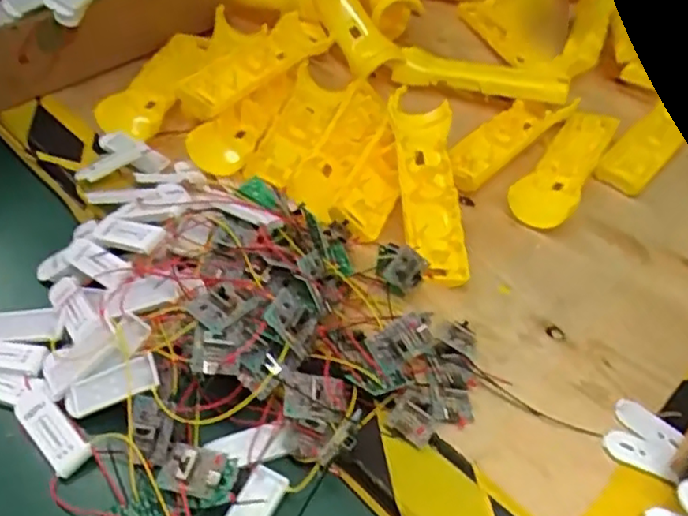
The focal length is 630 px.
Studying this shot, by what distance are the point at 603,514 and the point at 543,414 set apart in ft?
0.203

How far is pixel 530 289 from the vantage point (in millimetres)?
440

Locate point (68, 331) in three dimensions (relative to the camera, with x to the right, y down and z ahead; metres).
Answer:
(-0.172, 0.046, 0.394)

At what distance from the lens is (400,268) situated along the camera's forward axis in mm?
397

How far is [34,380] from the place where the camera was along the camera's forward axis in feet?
1.240

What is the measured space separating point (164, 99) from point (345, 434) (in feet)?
1.041

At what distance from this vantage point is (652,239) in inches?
19.13

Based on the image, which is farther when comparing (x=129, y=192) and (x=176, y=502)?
(x=129, y=192)

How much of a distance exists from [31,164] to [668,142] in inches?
20.51

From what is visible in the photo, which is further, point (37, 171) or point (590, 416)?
point (37, 171)

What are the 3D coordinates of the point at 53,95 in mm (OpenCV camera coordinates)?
(-243, -136, 528)

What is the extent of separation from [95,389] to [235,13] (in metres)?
0.372

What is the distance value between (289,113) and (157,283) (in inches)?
8.02

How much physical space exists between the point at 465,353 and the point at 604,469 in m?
0.100

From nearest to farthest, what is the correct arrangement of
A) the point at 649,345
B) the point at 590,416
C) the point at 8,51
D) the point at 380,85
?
the point at 590,416, the point at 649,345, the point at 8,51, the point at 380,85

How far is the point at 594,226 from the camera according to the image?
486 mm

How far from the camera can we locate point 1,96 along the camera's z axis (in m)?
0.503

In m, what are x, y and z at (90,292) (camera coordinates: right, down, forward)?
(-0.163, 0.022, 0.408)

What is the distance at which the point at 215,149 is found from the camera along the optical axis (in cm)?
49.9

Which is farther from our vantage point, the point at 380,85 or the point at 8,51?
the point at 380,85

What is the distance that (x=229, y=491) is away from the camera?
333 mm

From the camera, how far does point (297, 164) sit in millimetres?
466

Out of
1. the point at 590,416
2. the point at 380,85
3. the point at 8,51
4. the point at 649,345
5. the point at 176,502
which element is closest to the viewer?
the point at 176,502
